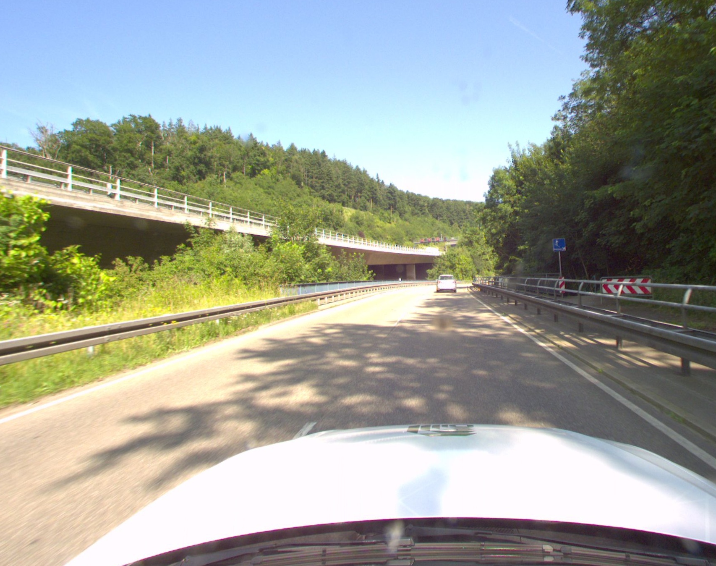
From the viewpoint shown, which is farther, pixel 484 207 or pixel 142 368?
pixel 484 207

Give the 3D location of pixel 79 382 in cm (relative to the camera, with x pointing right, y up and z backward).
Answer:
(-383, -138, -672)

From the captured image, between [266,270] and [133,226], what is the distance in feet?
33.5

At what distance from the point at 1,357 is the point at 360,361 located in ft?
15.3

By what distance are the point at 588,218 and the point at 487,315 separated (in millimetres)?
9861

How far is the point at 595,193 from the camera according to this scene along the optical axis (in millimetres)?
15171

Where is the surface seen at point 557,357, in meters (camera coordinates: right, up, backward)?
(3.55, -1.30, -6.70)

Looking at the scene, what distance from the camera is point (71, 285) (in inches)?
500

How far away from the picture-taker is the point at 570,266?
88.0 ft

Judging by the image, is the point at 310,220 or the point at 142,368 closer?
the point at 142,368

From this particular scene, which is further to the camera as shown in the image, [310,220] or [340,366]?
[310,220]

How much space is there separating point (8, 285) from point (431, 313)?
11612mm

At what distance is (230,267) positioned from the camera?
19683 millimetres

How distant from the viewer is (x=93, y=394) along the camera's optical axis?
20.2 feet

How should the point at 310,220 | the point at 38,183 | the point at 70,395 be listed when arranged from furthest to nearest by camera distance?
the point at 310,220 → the point at 38,183 → the point at 70,395

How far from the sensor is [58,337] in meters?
6.92

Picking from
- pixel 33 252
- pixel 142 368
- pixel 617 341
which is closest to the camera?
pixel 617 341

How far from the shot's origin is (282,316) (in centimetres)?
1476

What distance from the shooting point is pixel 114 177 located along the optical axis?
21022 millimetres

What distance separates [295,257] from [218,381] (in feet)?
55.1

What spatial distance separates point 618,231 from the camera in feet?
55.0

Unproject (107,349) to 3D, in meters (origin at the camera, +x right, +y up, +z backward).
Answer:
(-4.21, -1.12, -8.12)

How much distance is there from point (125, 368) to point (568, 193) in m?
23.0
